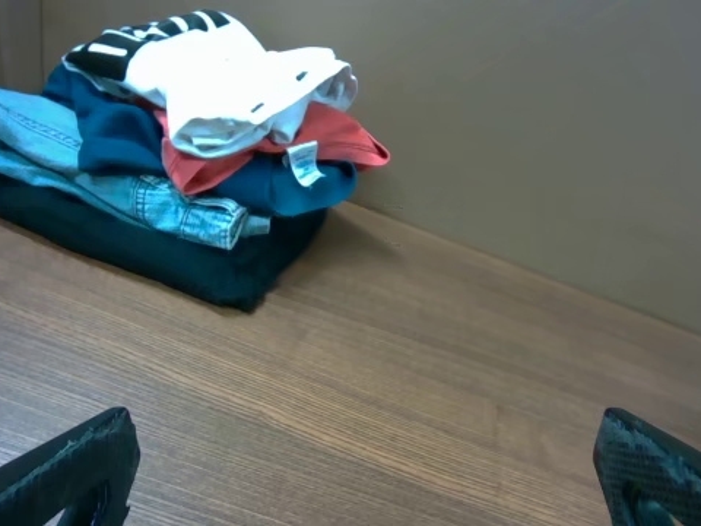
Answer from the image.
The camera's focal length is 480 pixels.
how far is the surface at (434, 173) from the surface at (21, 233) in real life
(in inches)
About 16.9 in, straight-line.
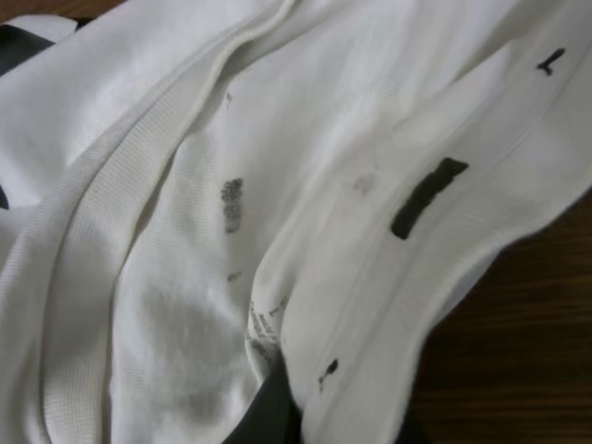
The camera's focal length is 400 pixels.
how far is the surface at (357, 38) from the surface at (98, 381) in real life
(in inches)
About 5.4 in, straight-line.
